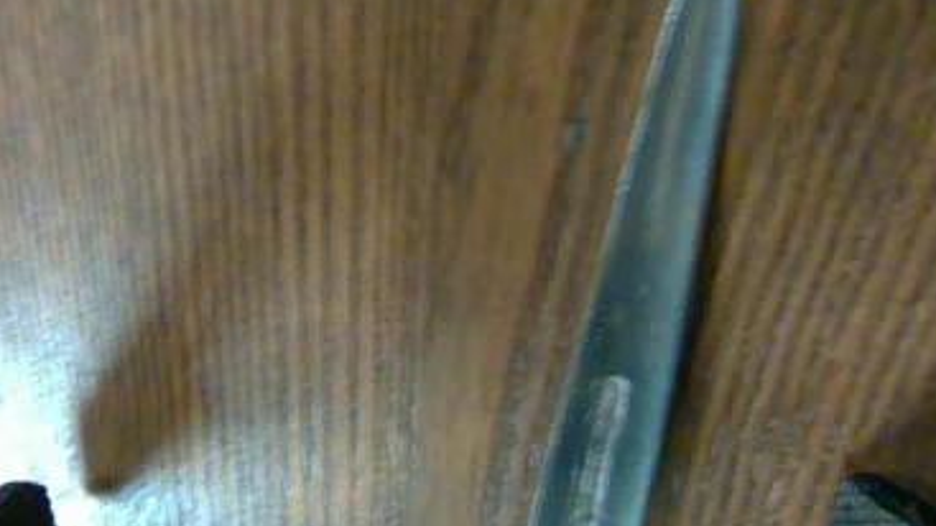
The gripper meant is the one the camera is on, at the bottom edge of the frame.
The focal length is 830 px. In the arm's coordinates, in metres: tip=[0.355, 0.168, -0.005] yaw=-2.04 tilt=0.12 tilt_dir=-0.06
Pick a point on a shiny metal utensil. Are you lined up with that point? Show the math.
Shiny metal utensil: at (626, 374)
Going straight down, the gripper lands at: (442, 495)
Error right in the image ~ 0.019 m
Error up in the image ~ 0.022 m
Image right, in the arm's axes = (cos(yaw), sin(yaw)) = (cos(-2.04), sin(-2.04)) = (-0.452, -0.892)
Image up, in the arm's axes = (-sin(yaw), cos(yaw)) = (0.892, -0.452)
Move = error right * image right + error up * image up = 0.019 * (-0.452, -0.892) + 0.022 * (0.892, -0.452) = (0.011, -0.027) m
Goal = tip + move = (0.355, 0.168) + (0.011, -0.027) = (0.366, 0.141) m
Distance to move = sqrt(0.011**2 + (-0.027)**2) = 0.029 m
Lined up (within 0.02 m)? 0.029 >= 0.02, so no
